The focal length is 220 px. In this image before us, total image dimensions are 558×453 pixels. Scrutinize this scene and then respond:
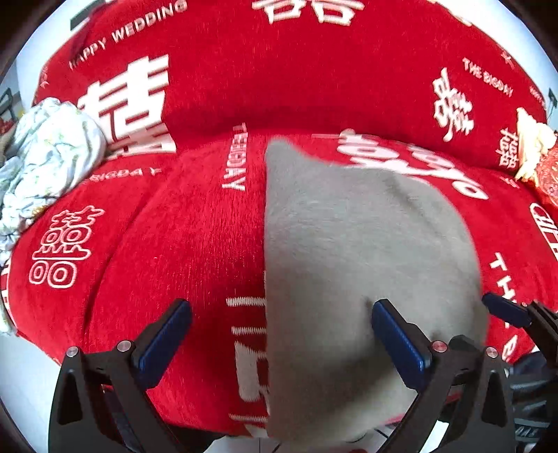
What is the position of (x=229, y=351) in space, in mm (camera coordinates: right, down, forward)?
(-42, 89, 149)

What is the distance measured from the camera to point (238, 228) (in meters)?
0.234

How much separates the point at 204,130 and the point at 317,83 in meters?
0.260

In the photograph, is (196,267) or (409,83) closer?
(196,267)

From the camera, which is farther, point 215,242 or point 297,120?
point 297,120

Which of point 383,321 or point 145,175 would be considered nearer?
point 383,321

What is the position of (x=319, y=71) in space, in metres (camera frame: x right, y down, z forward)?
(0.073, -0.334, 0.325)

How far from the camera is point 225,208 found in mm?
257

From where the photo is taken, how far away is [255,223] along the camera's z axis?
23.9 centimetres

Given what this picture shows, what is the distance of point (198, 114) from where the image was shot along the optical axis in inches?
14.74

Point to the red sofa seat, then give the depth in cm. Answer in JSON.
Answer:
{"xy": [167, 251], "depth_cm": 21.0}

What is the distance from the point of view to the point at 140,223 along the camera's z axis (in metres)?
0.248

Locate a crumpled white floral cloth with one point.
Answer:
[45,153]

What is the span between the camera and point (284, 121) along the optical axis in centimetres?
40.2

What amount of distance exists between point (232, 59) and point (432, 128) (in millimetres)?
490

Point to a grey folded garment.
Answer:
[352,251]

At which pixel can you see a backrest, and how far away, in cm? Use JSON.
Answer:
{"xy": [296, 70], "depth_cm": 32.4}

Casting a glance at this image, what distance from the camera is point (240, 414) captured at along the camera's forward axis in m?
0.118

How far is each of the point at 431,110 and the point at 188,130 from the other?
57.8 centimetres

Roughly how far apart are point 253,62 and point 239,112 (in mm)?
115

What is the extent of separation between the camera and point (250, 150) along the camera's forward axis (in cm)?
37.4
